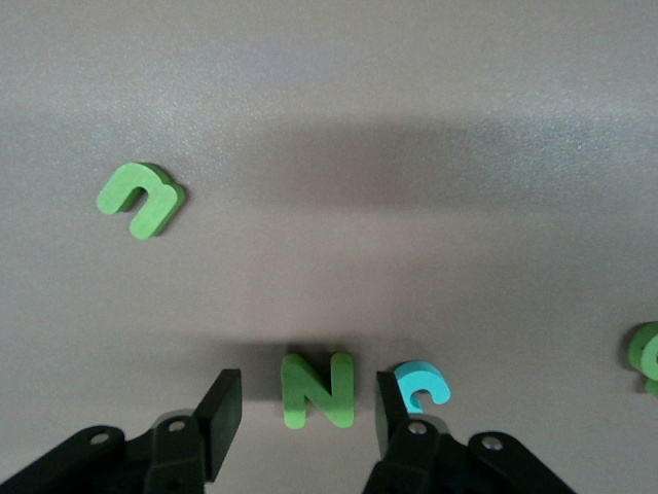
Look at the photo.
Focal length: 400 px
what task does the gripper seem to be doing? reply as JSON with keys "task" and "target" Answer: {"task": "picking up a letter-shaped piece", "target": "green N"}
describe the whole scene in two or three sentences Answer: A black two-fingered gripper reaches in from the bottom of the frame over a plain grey surface. A green N-shaped piece sits between the fingertips, with a blue curved piece partly hidden by the right finger. Another green curved piece lies at the upper left, and a green one is cut off at the right edge.
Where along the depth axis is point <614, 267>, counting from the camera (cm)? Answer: 16.1
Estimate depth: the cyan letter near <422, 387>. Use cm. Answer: 16.3
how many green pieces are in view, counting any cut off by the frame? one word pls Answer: Three
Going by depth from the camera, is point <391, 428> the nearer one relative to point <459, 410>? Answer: yep
